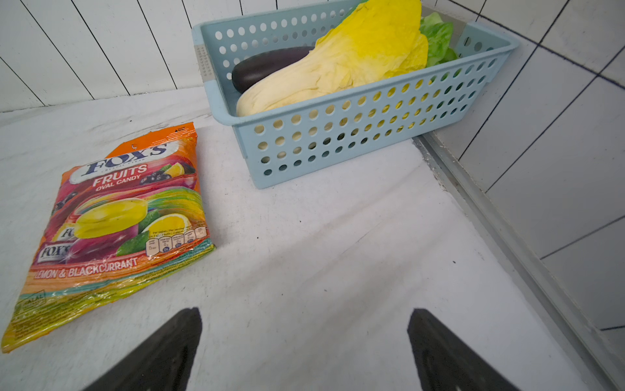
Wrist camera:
My fingers reach the basket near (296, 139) once I move 0.8 cm to the left, 4.4 cm up and 12.8 cm forward.
